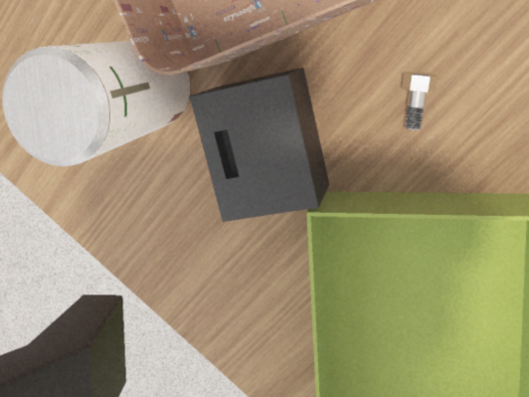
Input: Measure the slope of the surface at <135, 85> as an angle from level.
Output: 90 deg
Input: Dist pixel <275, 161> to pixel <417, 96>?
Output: 102mm
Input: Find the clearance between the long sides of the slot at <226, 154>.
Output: 10mm
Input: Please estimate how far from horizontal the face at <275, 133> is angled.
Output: 0 deg
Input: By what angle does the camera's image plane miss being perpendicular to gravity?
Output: 24 deg
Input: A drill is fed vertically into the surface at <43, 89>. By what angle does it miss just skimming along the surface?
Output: 90 deg
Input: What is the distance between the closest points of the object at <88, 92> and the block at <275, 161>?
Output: 18mm
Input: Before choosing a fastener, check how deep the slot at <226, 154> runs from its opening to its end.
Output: 14mm
